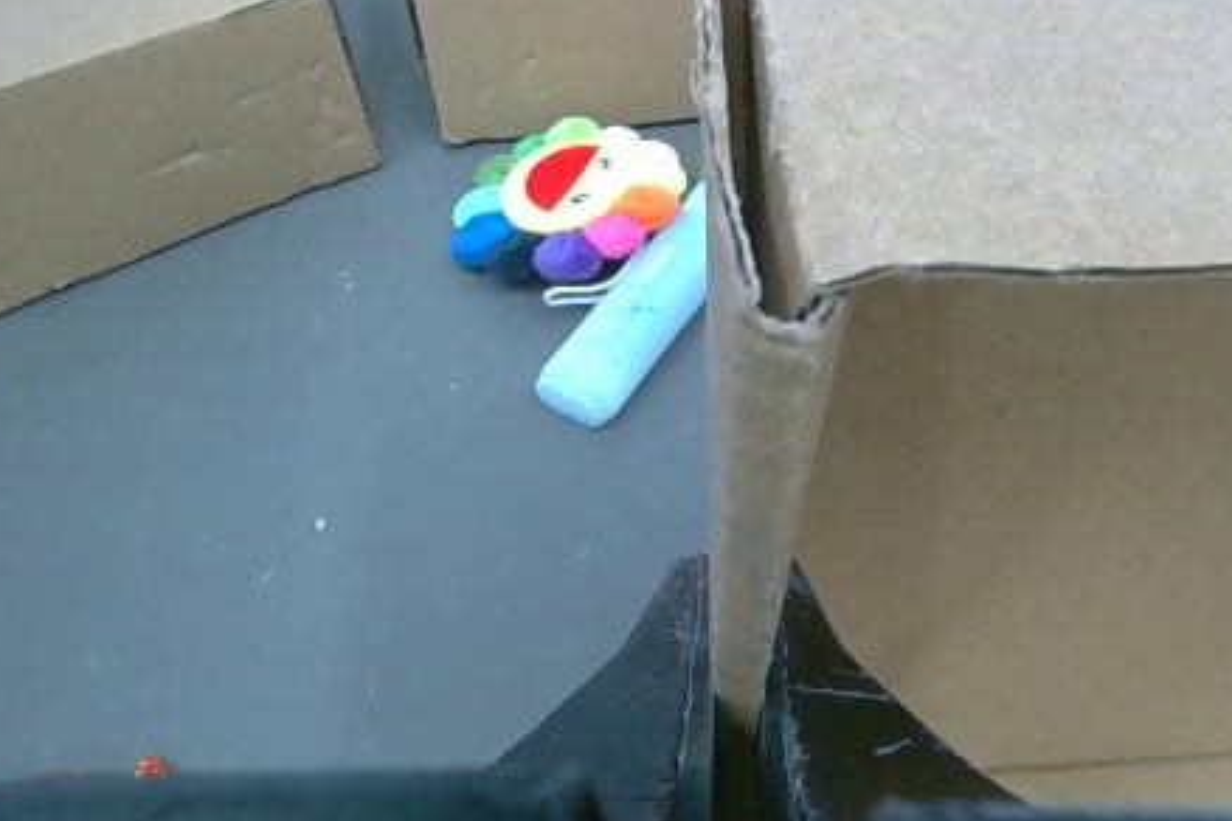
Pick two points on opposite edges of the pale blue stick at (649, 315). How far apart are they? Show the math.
Physical size ≈ 2.2 cm
Edges: (614, 287), (676, 336)
Apparent size = √((676 − 614)² + (336 − 287)²) = 79 px
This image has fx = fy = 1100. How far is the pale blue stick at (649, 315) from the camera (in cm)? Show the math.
Depth = focal length × physical size ÷ apparent size = 1100 × 2.2 ÷ 79 = 30.6 cm
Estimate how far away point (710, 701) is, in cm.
9.7
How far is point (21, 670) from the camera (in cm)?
24.9
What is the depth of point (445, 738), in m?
0.24
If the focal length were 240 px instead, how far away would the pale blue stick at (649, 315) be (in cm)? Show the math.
Depth = focal length × physical size ÷ apparent size = 240 × 2.2 ÷ 79 = 6.7 cm
